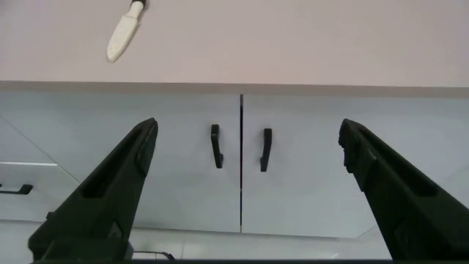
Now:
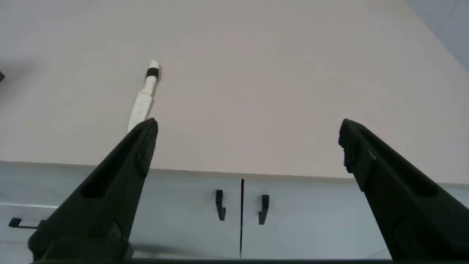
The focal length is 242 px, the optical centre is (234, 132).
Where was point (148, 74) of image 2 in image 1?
[134, 0]
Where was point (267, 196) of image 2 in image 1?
[269, 130]
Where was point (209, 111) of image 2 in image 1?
[203, 31]
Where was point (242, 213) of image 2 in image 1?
[242, 163]
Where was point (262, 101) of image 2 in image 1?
[263, 23]
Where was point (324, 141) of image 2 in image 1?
[335, 55]
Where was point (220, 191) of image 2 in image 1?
[217, 127]
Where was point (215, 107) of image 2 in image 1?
[209, 28]
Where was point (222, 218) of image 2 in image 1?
[219, 166]
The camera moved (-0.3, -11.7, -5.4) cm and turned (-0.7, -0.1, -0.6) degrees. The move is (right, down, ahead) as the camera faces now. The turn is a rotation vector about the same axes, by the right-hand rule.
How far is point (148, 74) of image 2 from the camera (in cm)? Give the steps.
Match in image 1: (134, 0)
Lens distortion: small
With the camera's turn undone = (134, 0) rotated by (0.7, 0.1, 0.6) degrees = (135, -5)
Shift in y = -5 - 74 = -79 px
Pixels from centre = -5 - 132 = -137 px
Depth = (focal length * move down - pixels from centre * move ahead) / shift = (242 * (-11.7) - (-137) * (-5.4)) / (-79) = (-2831.4 - 739.8) / (-79) = -3571.2 / (-79) = 45.2 cm
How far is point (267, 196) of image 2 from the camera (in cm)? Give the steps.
Match in image 1: (269, 130)
Lens distortion: small
With the camera's turn undone = (269, 130) rotated by (0.7, 0.1, 0.6) degrees = (269, 127)
Shift in y = 127 - 196 = -69 px
Pixels from centre = 127 - 132 = -5 px
Depth = (focal length * move down - pixels from centre * move ahead) / shift = (242 * (-11.7) - (-5) * (-5.4)) / (-69) = (-2831.4 - 27) / (-69) = -2858.4 / (-69) = 41.4 cm
